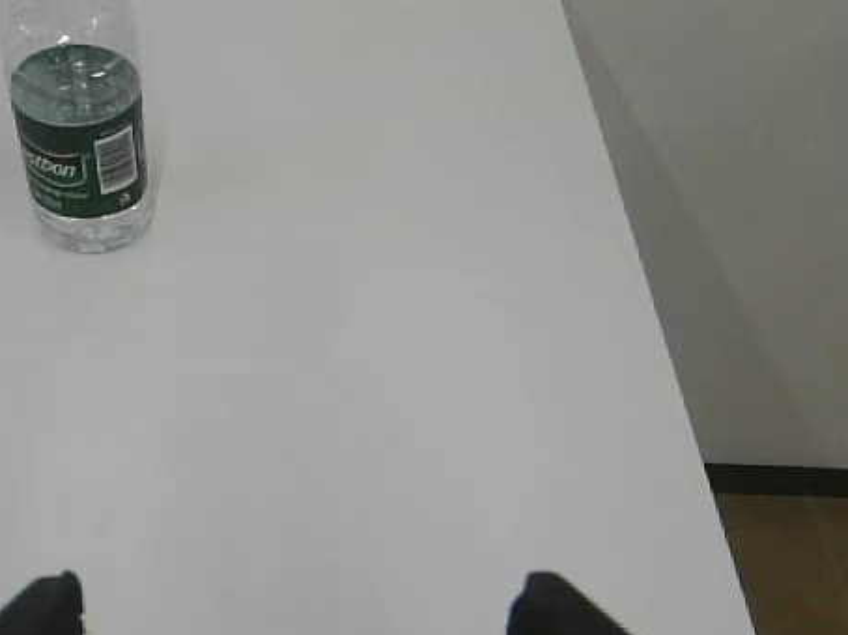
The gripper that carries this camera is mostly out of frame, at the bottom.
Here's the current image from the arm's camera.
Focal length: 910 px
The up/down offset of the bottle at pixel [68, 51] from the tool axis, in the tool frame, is 5.2cm up.
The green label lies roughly 34.5cm from the fingertips.
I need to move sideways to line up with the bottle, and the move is 8.7cm to the left.
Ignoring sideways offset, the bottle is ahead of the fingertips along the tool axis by 31.9cm.
